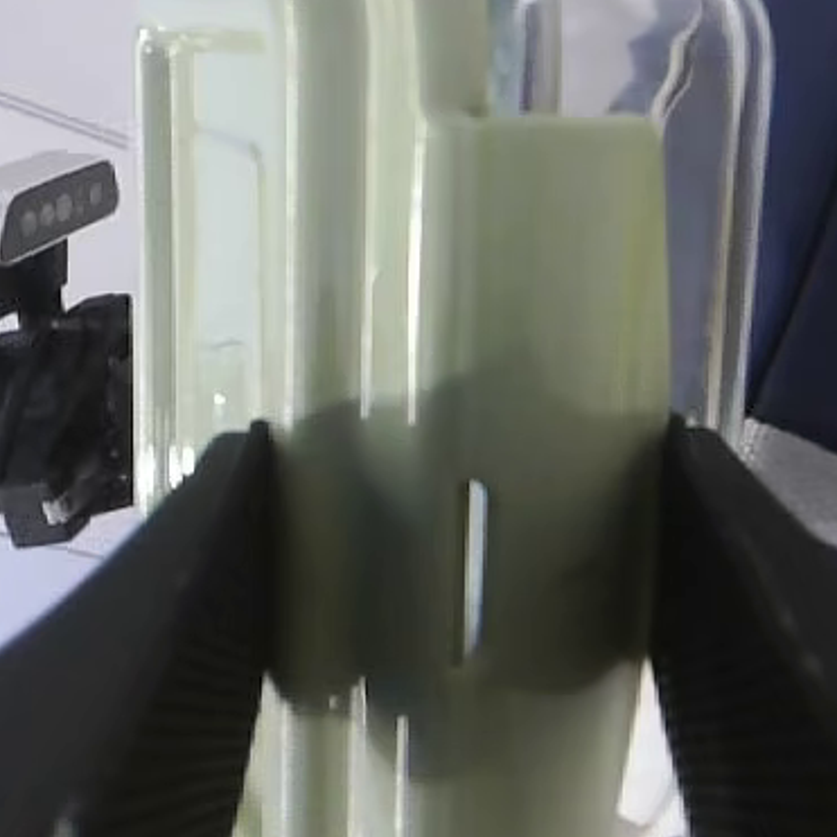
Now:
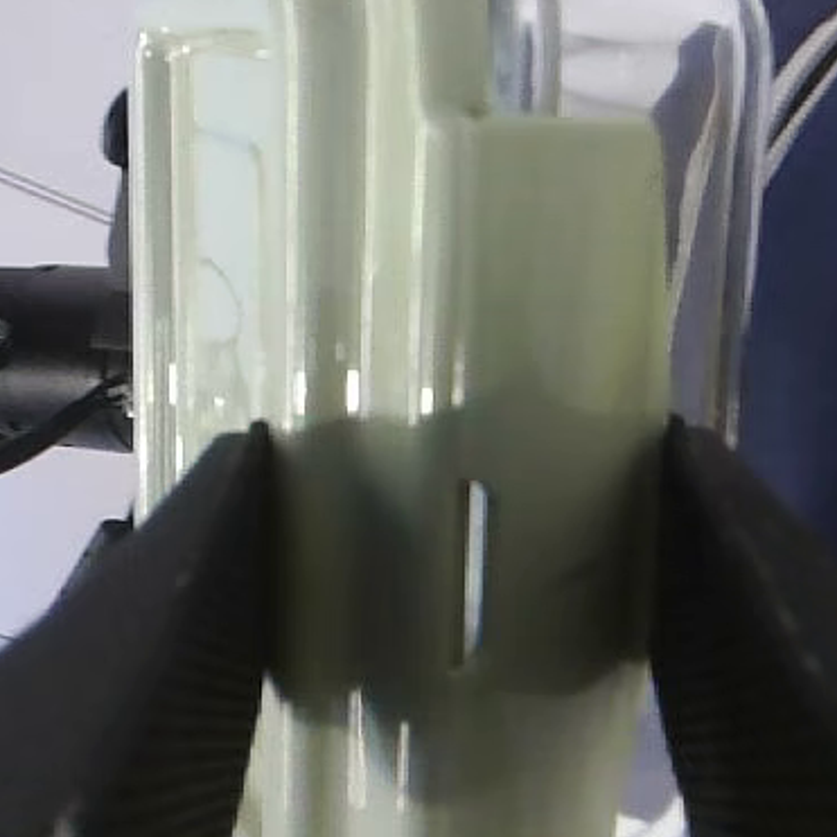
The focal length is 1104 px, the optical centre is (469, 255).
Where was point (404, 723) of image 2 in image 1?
moved
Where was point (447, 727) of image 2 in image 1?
moved
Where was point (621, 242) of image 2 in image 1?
moved
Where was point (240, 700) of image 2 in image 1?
on the gripper
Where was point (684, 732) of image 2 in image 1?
on the gripper
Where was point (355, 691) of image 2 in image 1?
moved
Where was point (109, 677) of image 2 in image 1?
on the gripper
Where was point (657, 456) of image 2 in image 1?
on the gripper
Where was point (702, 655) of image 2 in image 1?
on the gripper
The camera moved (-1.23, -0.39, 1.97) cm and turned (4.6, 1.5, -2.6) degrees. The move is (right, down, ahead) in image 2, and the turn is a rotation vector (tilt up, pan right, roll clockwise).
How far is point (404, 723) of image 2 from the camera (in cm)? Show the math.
Same point in image 1: it moved, so can't triangulate
Depth by eye: about 10.2 cm
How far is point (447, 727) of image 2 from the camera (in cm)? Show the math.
Same point in image 1: it moved, so can't triangulate
Depth by eye: about 10.0 cm
